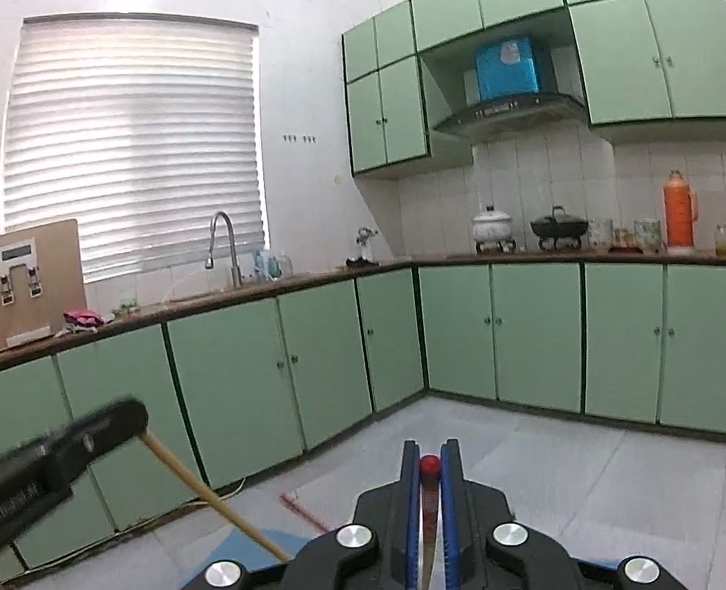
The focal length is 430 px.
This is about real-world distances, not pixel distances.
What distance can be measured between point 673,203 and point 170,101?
7.895ft

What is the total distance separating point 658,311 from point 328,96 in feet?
7.575

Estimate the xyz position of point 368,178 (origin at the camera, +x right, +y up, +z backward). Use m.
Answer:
(0.025, 0.801, -2.863)

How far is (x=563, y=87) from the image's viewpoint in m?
2.046

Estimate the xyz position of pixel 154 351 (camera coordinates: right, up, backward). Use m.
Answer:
(-0.762, -0.182, -1.400)

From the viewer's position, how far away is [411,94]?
2.289m

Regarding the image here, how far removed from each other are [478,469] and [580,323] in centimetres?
77.8

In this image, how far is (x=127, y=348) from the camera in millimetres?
1332

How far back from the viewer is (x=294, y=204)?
2.470 metres

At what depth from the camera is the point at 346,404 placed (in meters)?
1.994

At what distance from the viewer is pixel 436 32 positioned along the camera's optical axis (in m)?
2.078

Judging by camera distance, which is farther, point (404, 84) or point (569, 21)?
point (404, 84)

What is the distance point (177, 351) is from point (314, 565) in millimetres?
1560

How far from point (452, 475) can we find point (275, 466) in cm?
189.2

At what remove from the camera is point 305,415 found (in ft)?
5.985

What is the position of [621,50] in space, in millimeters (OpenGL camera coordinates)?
(1059, 1127, -1389)

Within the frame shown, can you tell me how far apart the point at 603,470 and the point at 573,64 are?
2137 millimetres

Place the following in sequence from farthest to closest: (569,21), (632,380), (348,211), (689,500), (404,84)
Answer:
1. (348,211)
2. (404,84)
3. (569,21)
4. (632,380)
5. (689,500)

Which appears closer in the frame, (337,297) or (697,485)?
(697,485)

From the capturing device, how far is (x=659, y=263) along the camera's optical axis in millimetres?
1384

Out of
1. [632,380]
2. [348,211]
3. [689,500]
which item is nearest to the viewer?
[689,500]

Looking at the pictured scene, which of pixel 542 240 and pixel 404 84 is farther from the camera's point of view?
pixel 404 84

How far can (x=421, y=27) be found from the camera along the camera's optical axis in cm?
214.7
